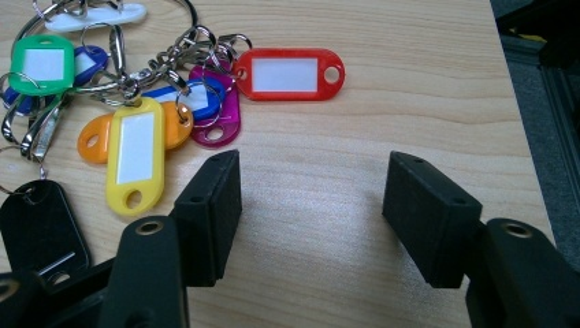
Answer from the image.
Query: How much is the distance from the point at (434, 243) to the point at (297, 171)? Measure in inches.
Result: 2.3 inches or so.
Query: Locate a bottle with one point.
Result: This photo doesn't show any bottle.
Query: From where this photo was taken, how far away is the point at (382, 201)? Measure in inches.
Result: Roughly 4.4 inches from the viewpoint.
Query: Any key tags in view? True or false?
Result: true
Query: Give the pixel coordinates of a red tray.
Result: I can't see the red tray here.
